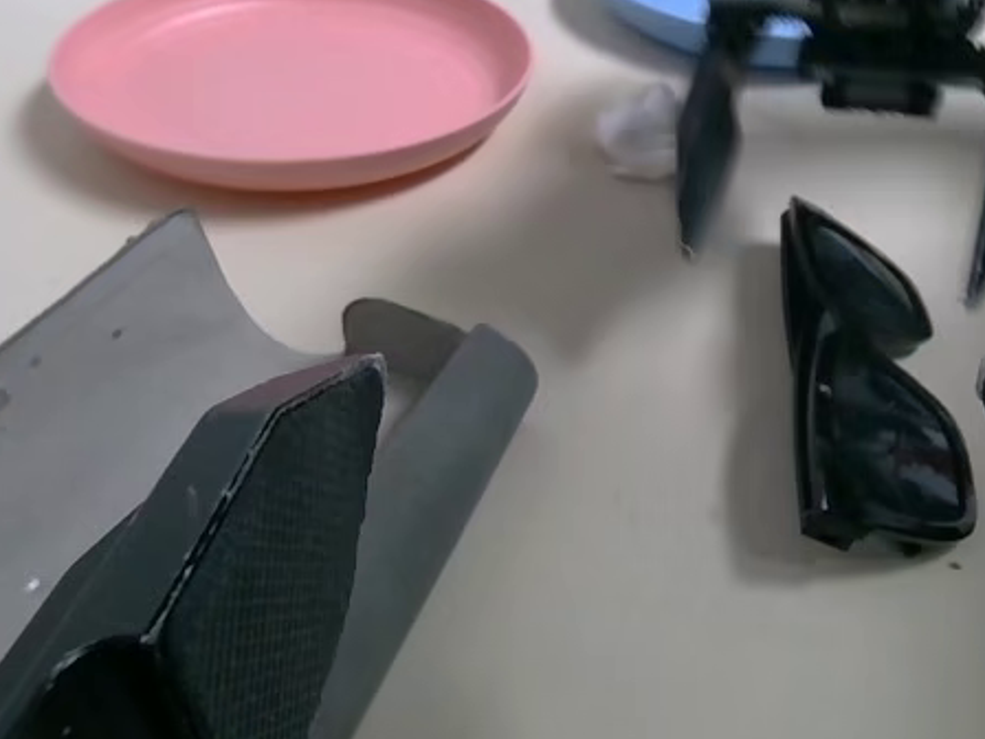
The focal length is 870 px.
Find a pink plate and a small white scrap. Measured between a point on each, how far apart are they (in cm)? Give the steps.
Pink plate: pixel (260, 75), depth ≈ 36.8 cm
Small white scrap: pixel (636, 130), depth ≈ 33.7 cm
Offset across the image ≈ 16.3 cm
Depth offset = 36.8 - 33.7 = 3.1 cm
Total distance = √(offset across the image² + depth offset²) = √(16.3² + 3.1²) = 16.6 cm
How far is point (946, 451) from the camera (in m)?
0.22
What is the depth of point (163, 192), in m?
0.30
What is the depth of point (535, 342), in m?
0.26
